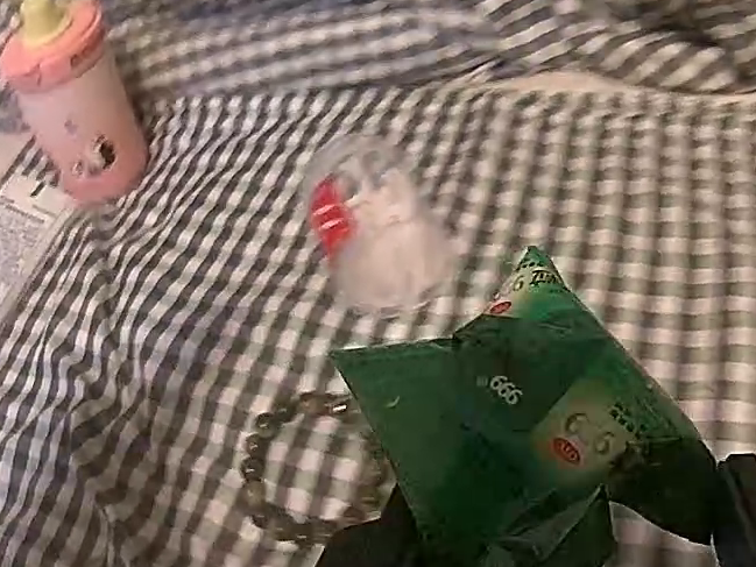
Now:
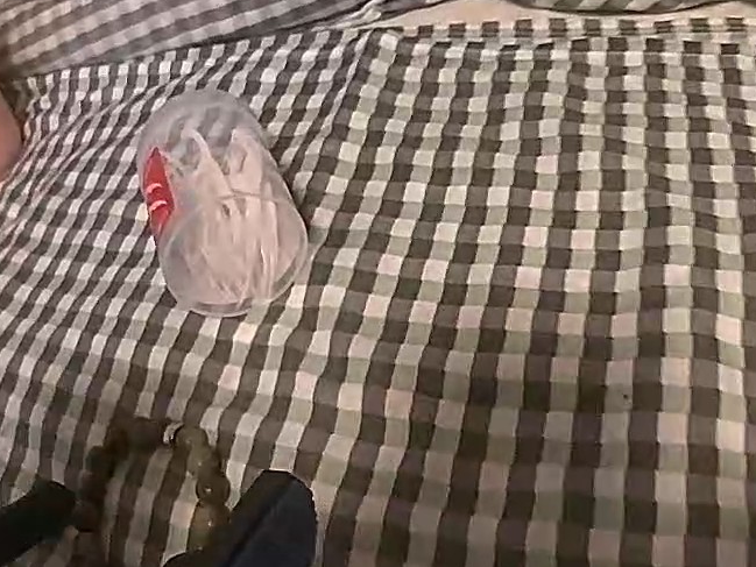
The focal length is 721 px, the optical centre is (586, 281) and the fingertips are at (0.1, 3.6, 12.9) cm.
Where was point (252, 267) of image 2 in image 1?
[403, 280]
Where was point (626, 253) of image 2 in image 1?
[699, 286]
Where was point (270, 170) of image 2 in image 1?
[420, 205]
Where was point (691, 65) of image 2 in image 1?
[753, 141]
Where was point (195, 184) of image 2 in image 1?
[355, 210]
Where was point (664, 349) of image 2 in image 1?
[728, 356]
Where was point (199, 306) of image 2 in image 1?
[356, 308]
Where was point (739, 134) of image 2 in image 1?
out of view
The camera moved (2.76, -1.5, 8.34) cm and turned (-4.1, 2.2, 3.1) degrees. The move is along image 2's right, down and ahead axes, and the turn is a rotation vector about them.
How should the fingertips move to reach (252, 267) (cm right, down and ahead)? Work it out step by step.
Match in image 1: (403, 280)
Lens distortion: too large to triangulate
Depth by eye ≈ 26.0 cm
Right of the camera ≈ -13.0 cm
Down from the camera ≈ -0.6 cm
From the fingertips = (right, down, depth) − fingertips = (-13.0, -0.6, 26.0) − (0.1, 3.6, 12.9) = (-13.1, -4.2, 13.1) cm
Would closing now pinch that exact spot? no
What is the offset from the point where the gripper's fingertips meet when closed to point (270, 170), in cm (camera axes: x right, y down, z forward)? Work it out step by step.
Match in image 1: (420, 205)
Lens distortion: too large to triangulate
Depth by eye ≈ 26.7 cm
Right of the camera ≈ -12.7 cm
Down from the camera ≈ -4.5 cm
From the fingertips = (right, down, depth) − fingertips = (-12.7, -4.5, 26.7) − (0.1, 3.6, 12.9) = (-12.8, -8.1, 13.8) cm
Would closing now pinch that exact spot? no
